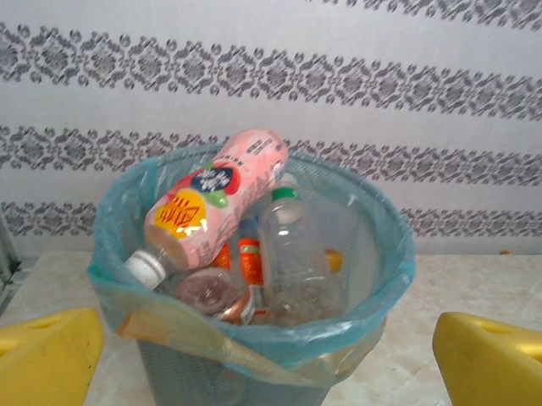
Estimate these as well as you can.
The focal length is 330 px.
**Work out how far left or right the bottle at (189, 224) is from the claw. I need it in centimetres.**
left: 6

**How far forward, along the gripper's axis, is the bottle at (189, 224) from the tips of the jaws in centimetres? Number only.**
15

